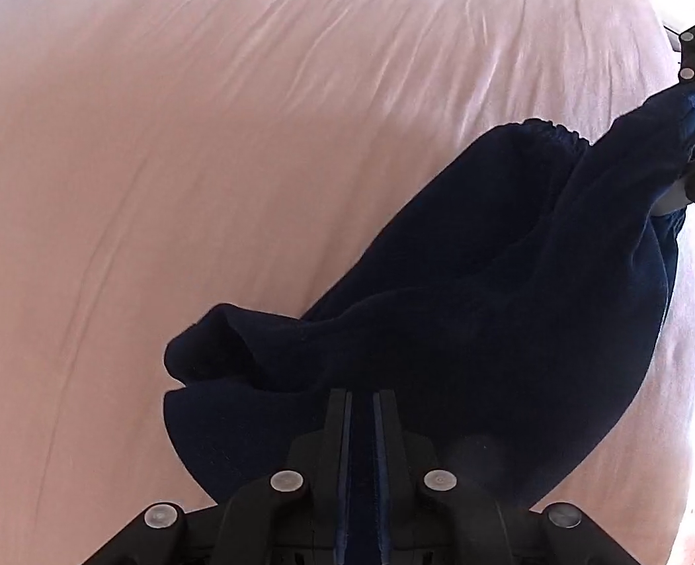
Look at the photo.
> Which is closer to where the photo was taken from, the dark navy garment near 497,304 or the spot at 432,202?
The dark navy garment near 497,304
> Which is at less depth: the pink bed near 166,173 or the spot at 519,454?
The spot at 519,454
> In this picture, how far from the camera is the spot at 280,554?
~2.4 inches
